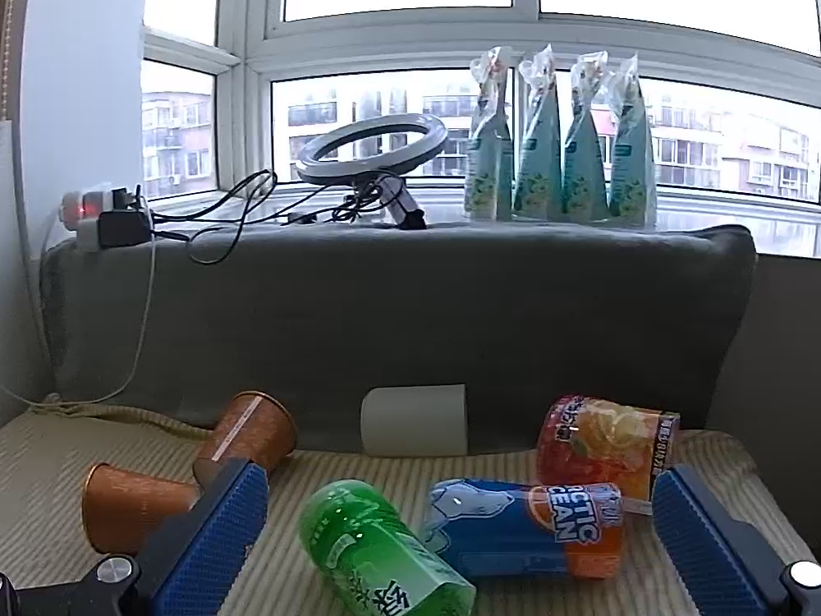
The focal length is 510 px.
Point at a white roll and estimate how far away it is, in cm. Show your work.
Location: (405, 421)
Opposite edges: (360, 423), (466, 419)
Apparent span = √((466 − 360)² + (423 − 419)²) = 106 px
Actual span ≈ 10.0 cm
Distance = focal length × actual span ÷ apparent span = 510 × 10.0 ÷ 106 = 48.1 cm
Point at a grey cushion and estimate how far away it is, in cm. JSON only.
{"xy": [318, 314], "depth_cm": 48.9}
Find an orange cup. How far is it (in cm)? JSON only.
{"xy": [254, 429], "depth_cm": 39.6}
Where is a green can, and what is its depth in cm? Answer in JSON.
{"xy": [401, 591], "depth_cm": 23.7}
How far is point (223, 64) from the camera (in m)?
1.048
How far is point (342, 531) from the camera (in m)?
0.281
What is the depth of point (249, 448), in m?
0.380
